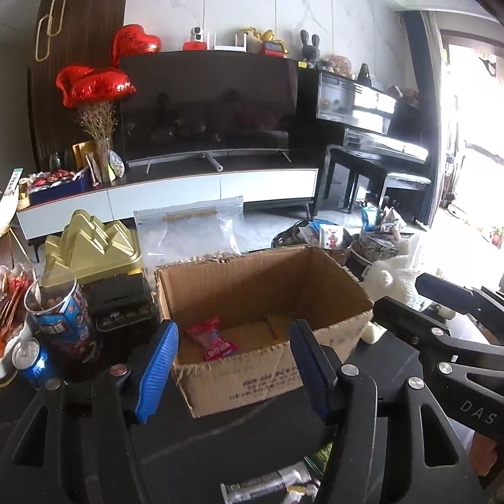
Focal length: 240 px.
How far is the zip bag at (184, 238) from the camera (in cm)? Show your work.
Physical size ~ 20.5 cm
Opposite edges: (140, 248), (243, 226)
Apparent size = sqrt((243 - 140)**2 + (248 - 226)**2) = 105 px
Distance from the camera = focal length * physical size / apparent size = 240 * 20.5 / 105 = 46.9 cm
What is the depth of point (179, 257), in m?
0.456
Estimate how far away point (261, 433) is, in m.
0.259
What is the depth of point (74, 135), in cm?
112.8
